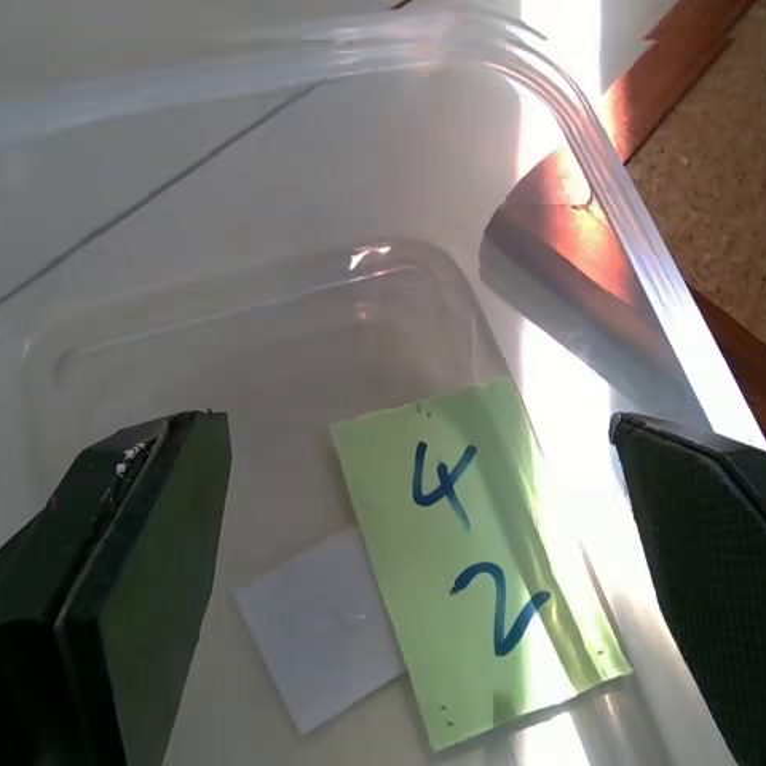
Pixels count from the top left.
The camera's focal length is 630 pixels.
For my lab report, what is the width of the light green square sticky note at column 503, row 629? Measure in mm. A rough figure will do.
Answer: 50
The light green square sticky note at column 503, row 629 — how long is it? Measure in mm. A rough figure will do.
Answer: 80
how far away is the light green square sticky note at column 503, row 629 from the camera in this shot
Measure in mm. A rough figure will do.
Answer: 153
